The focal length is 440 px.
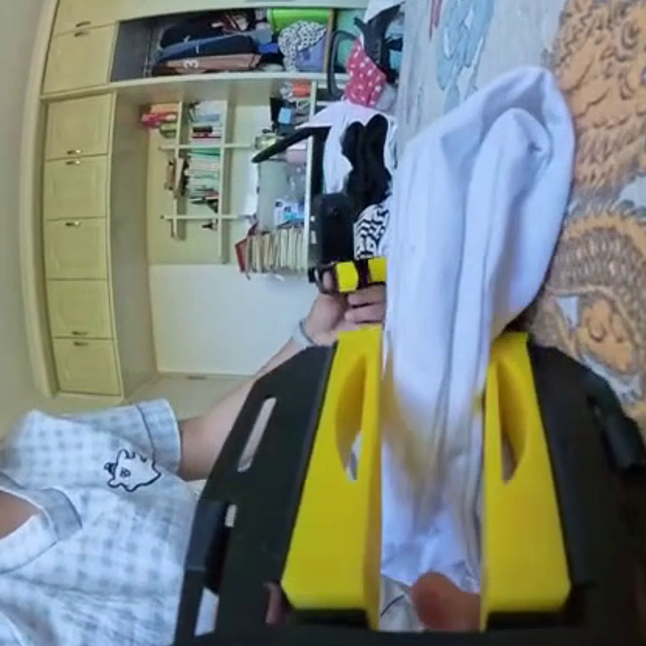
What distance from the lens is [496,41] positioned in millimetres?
167

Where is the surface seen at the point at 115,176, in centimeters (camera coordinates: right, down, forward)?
(-137.7, -93.2, 267.2)

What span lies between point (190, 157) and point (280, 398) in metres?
3.156

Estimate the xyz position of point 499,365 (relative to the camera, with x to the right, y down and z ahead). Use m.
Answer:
(0.042, 0.010, 0.099)

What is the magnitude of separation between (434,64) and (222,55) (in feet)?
8.274

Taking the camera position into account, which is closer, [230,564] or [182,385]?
[230,564]

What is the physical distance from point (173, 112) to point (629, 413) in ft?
10.731

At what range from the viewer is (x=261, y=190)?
2.863 metres

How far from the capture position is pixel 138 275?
309.1cm

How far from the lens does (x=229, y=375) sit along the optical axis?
3.341m

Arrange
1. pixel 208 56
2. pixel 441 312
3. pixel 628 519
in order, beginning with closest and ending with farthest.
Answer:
pixel 628 519 < pixel 441 312 < pixel 208 56

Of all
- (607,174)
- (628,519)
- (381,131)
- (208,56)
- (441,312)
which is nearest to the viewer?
(628,519)

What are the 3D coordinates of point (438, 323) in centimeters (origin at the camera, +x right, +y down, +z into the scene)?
(2.7, 0.0, 10.1)

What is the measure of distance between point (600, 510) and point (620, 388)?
0.095 feet

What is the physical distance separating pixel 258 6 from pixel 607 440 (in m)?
2.836

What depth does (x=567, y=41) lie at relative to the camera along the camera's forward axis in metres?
0.095

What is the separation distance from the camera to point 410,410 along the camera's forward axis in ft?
0.339

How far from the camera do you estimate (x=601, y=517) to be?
5.8 cm

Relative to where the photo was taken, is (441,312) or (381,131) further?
(381,131)

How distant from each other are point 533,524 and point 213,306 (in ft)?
10.768

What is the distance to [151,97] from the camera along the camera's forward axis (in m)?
2.629

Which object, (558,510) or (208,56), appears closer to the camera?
(558,510)

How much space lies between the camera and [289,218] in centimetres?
272.9
